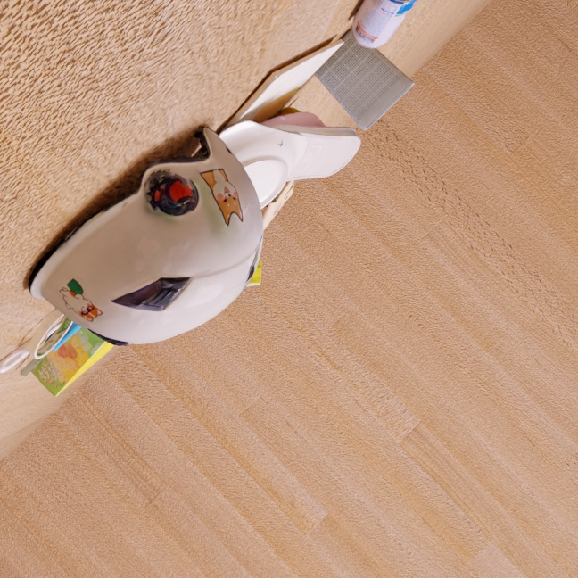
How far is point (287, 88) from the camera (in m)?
1.018
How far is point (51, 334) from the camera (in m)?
1.127
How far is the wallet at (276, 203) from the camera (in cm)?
142.0
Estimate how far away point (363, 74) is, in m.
1.085
